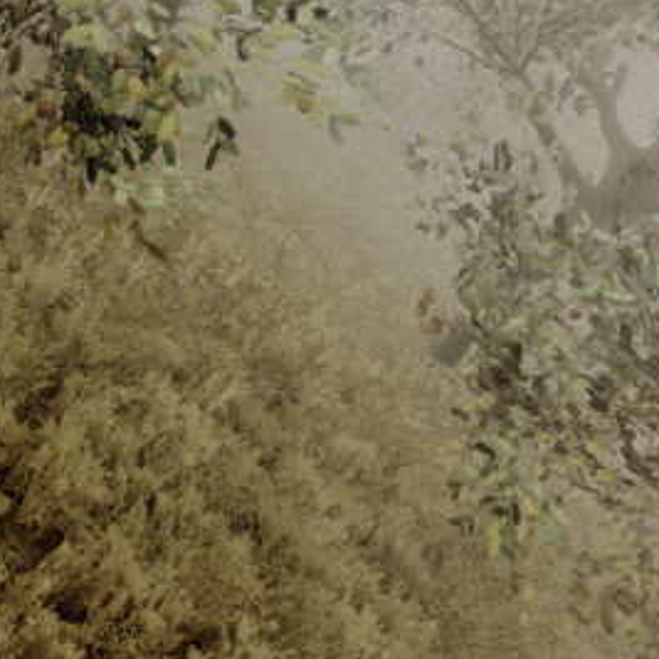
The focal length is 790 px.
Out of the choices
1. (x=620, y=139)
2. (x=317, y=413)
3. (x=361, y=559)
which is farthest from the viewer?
(x=620, y=139)

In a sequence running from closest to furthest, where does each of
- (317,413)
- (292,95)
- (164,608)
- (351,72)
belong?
(292,95) → (351,72) → (164,608) → (317,413)

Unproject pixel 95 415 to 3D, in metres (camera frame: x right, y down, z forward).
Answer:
(-1.64, 0.58, 5.50)

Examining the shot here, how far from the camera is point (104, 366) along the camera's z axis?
6113 mm

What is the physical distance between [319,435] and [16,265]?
10.8ft

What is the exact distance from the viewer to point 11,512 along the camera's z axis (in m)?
4.86

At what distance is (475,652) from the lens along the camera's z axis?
6891mm

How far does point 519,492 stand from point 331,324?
11.6 feet

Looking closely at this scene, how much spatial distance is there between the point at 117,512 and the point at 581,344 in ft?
14.1

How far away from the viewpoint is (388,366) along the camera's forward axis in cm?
1039

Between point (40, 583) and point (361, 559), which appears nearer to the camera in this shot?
point (40, 583)

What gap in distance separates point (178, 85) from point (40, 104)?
835mm

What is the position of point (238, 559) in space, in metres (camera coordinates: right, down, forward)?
(-0.59, 1.31, 5.02)

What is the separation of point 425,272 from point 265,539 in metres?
10.3

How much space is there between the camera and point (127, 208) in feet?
27.4

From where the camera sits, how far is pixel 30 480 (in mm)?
5041

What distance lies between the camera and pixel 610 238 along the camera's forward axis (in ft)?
28.3

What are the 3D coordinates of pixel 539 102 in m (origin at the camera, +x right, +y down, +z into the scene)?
(2.37, -2.67, 9.36)

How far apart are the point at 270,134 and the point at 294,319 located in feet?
28.7

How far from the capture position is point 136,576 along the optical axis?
4403mm

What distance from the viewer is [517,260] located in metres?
7.43

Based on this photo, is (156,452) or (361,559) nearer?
(156,452)

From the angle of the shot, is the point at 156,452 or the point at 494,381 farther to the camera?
the point at 494,381
